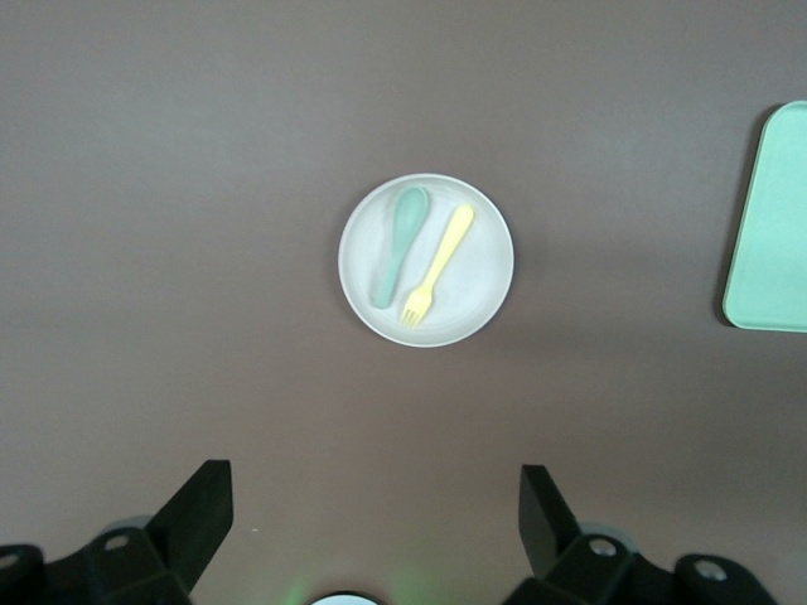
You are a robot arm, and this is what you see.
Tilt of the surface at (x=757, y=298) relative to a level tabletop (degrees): 2
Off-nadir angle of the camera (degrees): 13
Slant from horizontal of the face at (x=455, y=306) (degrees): 5
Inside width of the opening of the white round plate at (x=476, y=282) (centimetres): 18
